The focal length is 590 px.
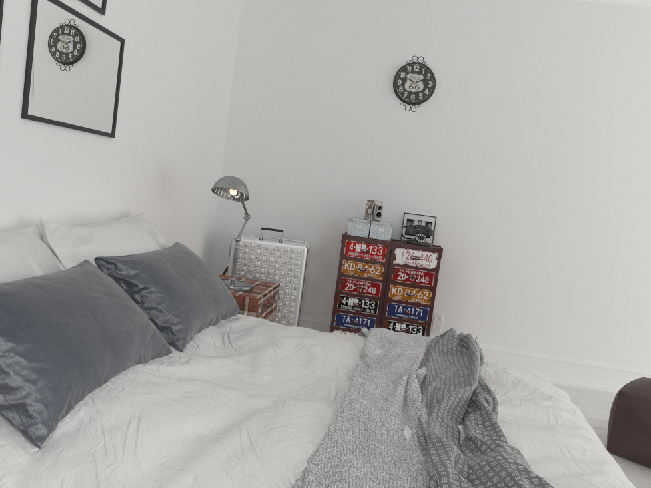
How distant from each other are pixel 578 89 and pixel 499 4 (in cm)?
88

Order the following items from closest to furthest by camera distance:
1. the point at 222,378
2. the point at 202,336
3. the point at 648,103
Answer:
1. the point at 222,378
2. the point at 202,336
3. the point at 648,103

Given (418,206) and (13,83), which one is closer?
(13,83)

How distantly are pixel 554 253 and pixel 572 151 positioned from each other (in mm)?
786

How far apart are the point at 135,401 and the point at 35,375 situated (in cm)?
29

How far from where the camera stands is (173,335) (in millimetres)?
2303

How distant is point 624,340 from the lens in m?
4.52

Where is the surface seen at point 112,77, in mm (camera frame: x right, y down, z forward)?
(-1027, -805, 2855)

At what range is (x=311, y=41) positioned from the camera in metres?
4.65

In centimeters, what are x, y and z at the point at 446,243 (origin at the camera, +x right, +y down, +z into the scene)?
(95, -1, 463)

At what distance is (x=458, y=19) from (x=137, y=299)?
134 inches

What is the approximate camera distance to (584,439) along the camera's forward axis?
202cm

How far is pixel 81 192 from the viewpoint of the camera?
8.98ft

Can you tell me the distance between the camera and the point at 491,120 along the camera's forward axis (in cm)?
452

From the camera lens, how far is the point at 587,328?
179 inches

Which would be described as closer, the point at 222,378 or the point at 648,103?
the point at 222,378

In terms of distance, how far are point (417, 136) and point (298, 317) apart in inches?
66.3

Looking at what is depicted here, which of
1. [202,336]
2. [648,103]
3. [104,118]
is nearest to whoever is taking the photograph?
[202,336]

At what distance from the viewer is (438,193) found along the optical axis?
4.61m

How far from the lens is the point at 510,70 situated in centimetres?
448

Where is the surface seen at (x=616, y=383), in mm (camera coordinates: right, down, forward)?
(2241, 1077, 4545)

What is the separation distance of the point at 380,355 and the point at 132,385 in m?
1.17
